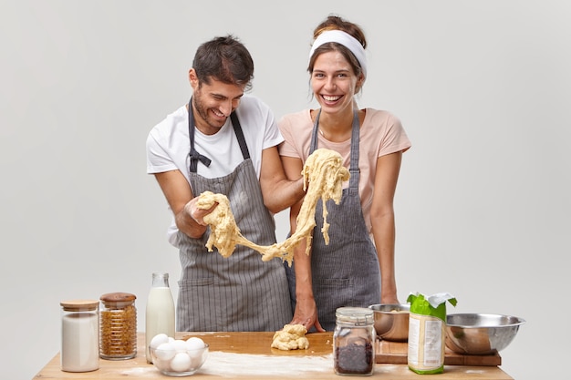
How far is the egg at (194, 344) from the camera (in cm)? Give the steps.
Edge pixels: (185, 344), (205, 343)
Actual size ≈ 7.7 cm
Apparent size = √((205 − 185)² + (344 − 343)²) = 20 px
Focal length ≈ 820 px
Distance = focal length × actual size / apparent size = 820 × 7.7 / 20 = 315.7 cm
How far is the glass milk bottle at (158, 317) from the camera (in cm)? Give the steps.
Edge pixels: (151, 284), (151, 363)
Actual size ≈ 32.9 cm
Apparent size = 363 − 284 = 79 px
Distance = focal length × actual size / apparent size = 820 × 32.9 / 79 = 341.5 cm
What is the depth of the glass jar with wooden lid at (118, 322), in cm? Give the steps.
Edge pixels: (118, 292), (118, 359)
Actual size ≈ 28.3 cm
Apparent size = 359 − 292 = 67 px
Distance = focal length × actual size / apparent size = 820 × 28.3 / 67 = 346.4 cm
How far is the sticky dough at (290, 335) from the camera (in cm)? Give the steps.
Edge pixels: (271, 343), (309, 343)
Actual size ≈ 17.1 cm
Apparent size = 309 − 271 = 38 px
Distance = focal length × actual size / apparent size = 820 × 17.1 / 38 = 369.0 cm
